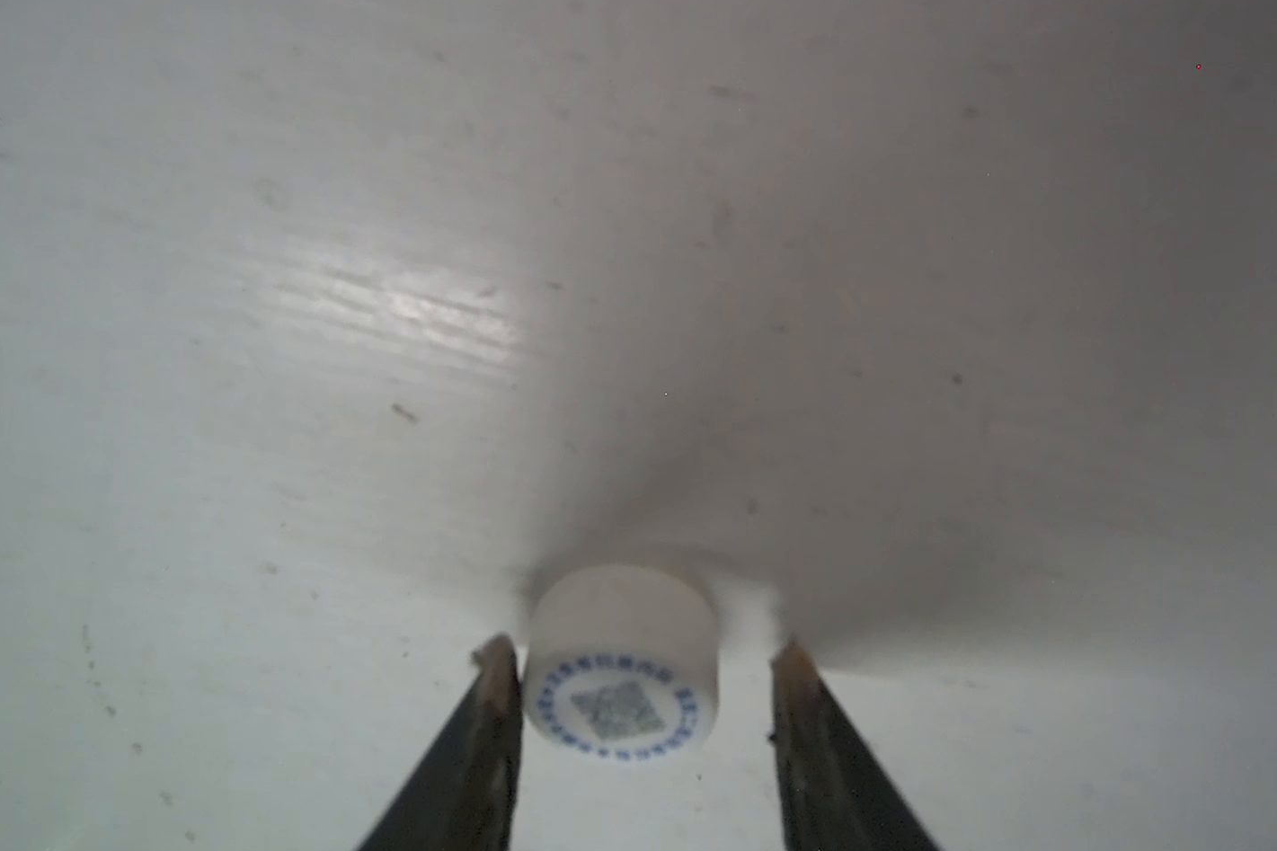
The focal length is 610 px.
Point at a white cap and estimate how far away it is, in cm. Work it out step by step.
Position in the image: (622, 695)
Edges: (527, 662), (717, 665)
Size in pixels = √((717 − 527)² + (665 − 662)²) = 190 px
Actual size ≈ 2.7 cm
Distance = focal length × actual size / size in pixels = 610 × 2.7 / 190 = 8.7 cm
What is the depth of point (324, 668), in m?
0.111
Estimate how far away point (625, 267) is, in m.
0.072
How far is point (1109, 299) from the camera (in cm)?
7.1
